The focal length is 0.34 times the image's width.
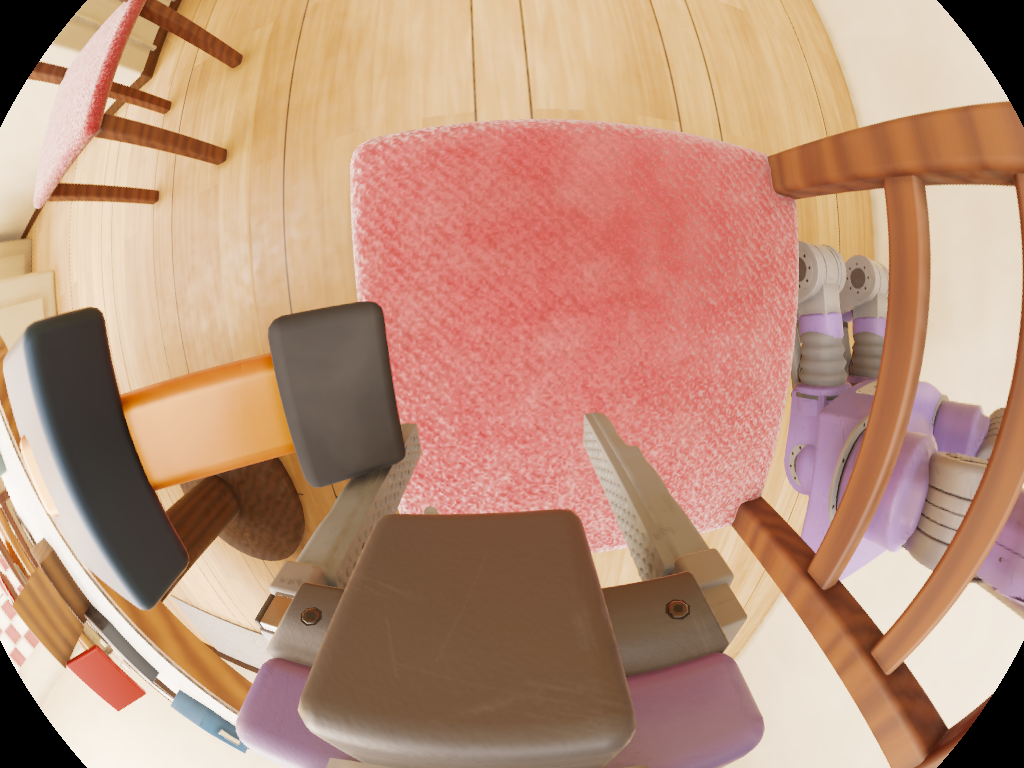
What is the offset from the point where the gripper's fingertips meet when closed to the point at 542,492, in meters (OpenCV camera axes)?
(0.035, 0.082, 0.160)

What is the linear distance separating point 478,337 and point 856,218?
1.42m

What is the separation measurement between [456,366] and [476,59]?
0.84 m

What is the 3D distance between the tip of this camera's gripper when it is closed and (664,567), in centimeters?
10.8

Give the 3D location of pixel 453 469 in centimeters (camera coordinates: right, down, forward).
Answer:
(-5.5, 8.1, 31.7)

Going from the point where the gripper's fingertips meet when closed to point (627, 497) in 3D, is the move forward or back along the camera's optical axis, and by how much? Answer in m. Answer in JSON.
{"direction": "back", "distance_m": 0.067}

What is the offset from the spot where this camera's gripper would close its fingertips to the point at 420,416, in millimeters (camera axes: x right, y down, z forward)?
(-76, 5, 133)

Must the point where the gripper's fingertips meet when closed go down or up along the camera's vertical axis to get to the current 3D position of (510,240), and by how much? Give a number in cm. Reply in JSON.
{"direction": "up", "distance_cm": 13.8}

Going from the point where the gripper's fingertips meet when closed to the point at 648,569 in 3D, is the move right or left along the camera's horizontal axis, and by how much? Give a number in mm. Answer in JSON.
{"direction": "right", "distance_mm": 42}

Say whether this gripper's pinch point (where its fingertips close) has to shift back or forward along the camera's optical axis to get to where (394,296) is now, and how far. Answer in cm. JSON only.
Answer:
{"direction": "forward", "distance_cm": 10.1}

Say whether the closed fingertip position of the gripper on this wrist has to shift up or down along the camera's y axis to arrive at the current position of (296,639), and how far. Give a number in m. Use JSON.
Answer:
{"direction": "down", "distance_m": 0.021}

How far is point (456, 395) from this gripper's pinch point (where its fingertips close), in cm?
13.6

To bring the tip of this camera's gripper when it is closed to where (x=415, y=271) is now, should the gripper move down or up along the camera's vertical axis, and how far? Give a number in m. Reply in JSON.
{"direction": "up", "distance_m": 0.116}

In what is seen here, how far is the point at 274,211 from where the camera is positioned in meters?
0.68

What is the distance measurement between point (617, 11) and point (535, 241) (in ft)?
3.26

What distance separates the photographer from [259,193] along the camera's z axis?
25.99 inches

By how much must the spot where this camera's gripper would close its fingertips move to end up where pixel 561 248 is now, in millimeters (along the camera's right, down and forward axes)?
(45, -133, 93)

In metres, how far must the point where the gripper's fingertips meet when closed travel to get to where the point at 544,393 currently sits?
0.13

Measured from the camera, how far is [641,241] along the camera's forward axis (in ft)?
0.84

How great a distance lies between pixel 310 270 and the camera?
737 mm
